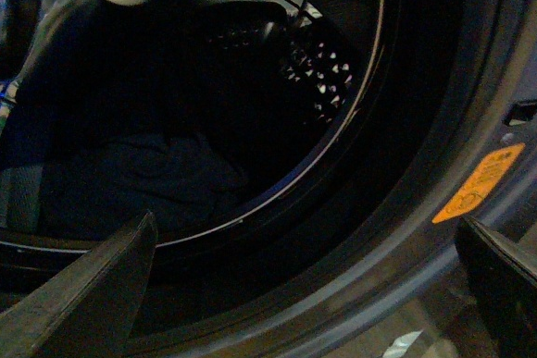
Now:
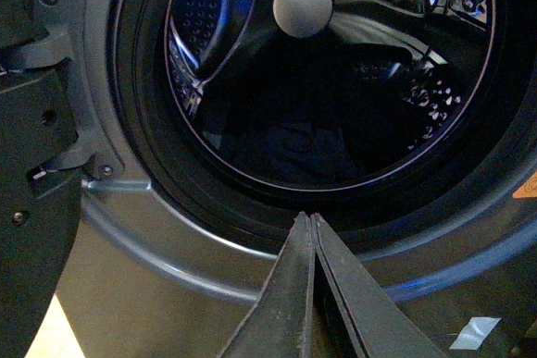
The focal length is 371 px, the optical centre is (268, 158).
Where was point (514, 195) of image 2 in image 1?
[434, 220]
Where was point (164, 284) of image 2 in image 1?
out of view
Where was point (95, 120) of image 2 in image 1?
out of view
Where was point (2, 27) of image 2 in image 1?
out of view
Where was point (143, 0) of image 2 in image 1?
out of view
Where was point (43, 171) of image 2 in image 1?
out of view
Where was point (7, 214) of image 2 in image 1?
out of view
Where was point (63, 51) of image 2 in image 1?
out of view
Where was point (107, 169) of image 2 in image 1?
out of view
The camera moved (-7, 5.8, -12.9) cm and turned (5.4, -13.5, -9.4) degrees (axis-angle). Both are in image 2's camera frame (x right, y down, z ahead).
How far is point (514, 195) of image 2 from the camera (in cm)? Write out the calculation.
Match in image 1: (434, 220)
Lens distortion: small
With the camera's turn undone = (434, 220) rotated by (-5.4, 13.5, 9.4) degrees = (541, 308)
Parallax in y = 308 − 195 = 113 px
Pixels from centre = 308 − 158 = 150 px
Depth = (focal length × move down − pixels from centre × move ahead) ÷ parallax = (371 × 5.8 − 150 × (-12.9)) ÷ 113 = (2151.8 − (-1935)) ÷ 113 = 4086.8 ÷ 113 = 36.2 cm
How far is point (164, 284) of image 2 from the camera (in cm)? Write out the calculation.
Match in image 1: out of view, so can't triangulate
Estimated depth ≈ 41.0 cm
